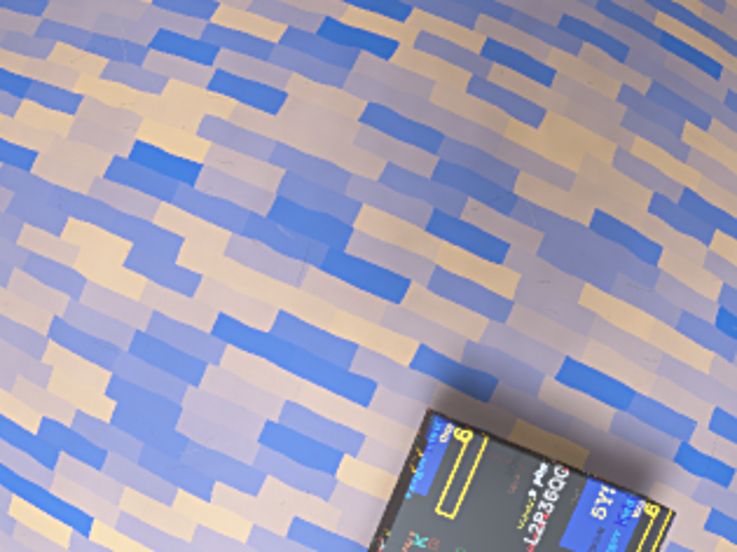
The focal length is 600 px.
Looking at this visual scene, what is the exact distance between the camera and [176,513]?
23.3cm

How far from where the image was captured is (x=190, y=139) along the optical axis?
254mm

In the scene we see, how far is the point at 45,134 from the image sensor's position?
0.256 metres

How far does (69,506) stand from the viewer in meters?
0.234

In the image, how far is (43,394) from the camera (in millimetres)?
240

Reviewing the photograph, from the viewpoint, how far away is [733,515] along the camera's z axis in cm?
23.1

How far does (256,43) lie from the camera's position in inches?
10.23

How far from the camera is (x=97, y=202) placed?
9.89 inches

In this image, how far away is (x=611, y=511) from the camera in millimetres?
198
